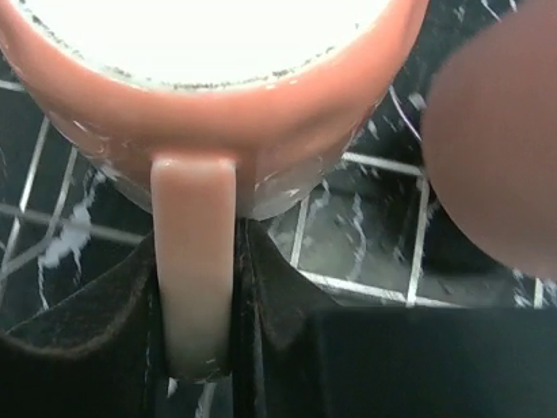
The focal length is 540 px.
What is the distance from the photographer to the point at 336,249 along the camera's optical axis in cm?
21.7

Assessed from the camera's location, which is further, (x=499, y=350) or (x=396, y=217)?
(x=396, y=217)

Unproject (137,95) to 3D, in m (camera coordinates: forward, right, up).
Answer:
(0.078, -0.021, 0.017)

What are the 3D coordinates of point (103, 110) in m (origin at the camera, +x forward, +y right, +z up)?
(0.081, -0.027, 0.015)

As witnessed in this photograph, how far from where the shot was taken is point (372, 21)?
8.2 cm

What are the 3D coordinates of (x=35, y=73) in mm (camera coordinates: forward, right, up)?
(82, -39, 22)

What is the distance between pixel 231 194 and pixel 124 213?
0.130 metres

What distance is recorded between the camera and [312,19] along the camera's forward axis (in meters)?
0.081

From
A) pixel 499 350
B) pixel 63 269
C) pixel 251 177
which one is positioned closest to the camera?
pixel 499 350

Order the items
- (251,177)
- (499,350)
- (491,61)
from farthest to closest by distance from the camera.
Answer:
(491,61) → (251,177) → (499,350)

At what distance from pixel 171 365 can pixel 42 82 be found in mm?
60

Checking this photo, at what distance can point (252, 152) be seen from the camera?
9.0 cm

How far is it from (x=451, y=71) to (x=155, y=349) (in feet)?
0.413

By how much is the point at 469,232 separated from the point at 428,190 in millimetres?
60

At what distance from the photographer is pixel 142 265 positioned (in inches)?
4.05

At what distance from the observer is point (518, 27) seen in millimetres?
132

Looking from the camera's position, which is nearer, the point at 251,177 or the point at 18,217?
the point at 251,177

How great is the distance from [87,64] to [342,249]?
155 mm

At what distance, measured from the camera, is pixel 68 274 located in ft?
0.676

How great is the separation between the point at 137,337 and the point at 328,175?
162 millimetres

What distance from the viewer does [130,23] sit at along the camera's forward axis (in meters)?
0.078

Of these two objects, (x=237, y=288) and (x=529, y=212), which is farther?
(x=529, y=212)

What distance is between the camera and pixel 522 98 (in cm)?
12.5
